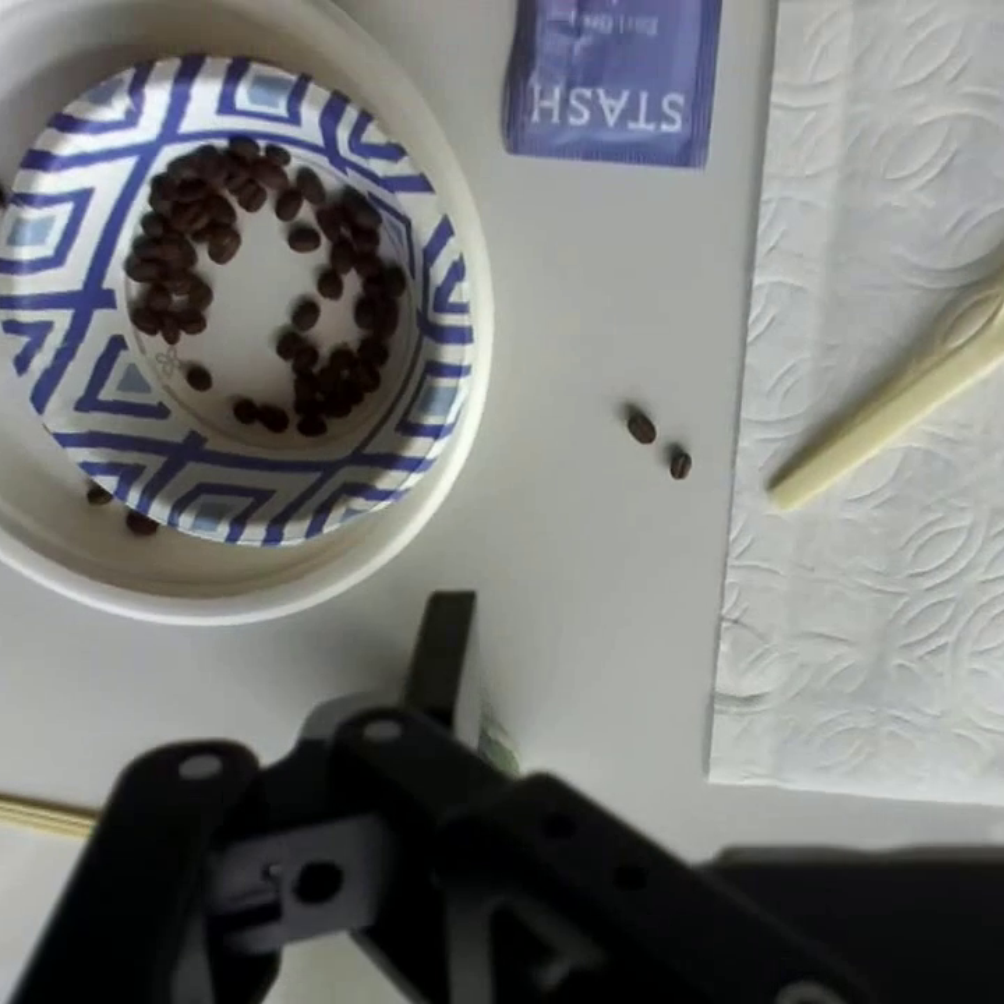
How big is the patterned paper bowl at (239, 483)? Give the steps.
Real size ≈ 15.0 cm
Edges: (113, 77), (351, 519)
Size in the image = √((351 - 113)² + (519 - 77)²) = 502 px
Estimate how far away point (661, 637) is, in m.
0.384
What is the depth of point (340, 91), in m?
0.313
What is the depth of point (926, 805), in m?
0.398
